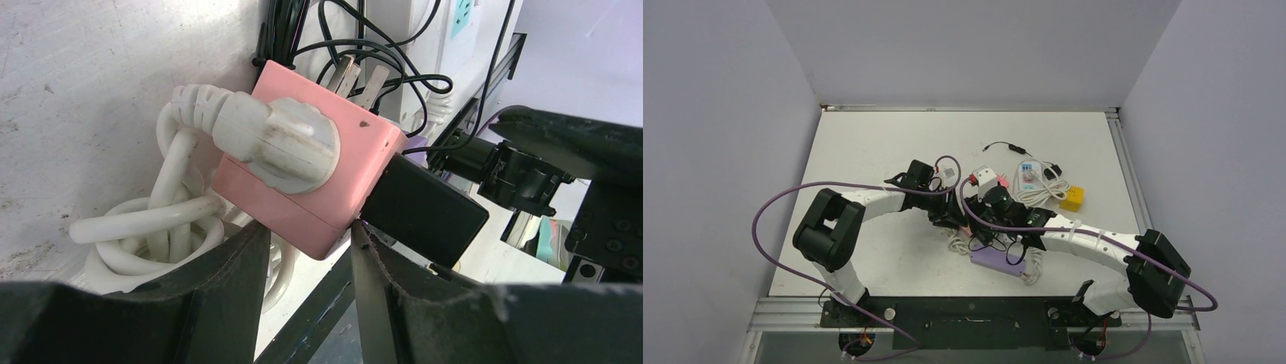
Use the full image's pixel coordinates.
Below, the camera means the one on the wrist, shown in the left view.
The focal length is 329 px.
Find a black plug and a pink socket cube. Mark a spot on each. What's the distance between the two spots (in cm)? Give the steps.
Black plug: at (424, 208), depth ≈ 13.3 cm
Pink socket cube: at (352, 175), depth ≈ 11.8 cm
Gap in the image plane ≈ 3.3 cm
Depth gap = 13.3 − 11.8 = 1.5 cm
Total distance = √(gap in the image plane² + depth gap²) = √(3.3² + 1.5²) = 3.6 cm
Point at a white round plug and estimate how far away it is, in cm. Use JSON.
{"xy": [284, 140], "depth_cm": 10.2}
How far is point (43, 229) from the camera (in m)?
0.11
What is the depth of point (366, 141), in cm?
11.6
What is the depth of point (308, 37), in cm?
17.3
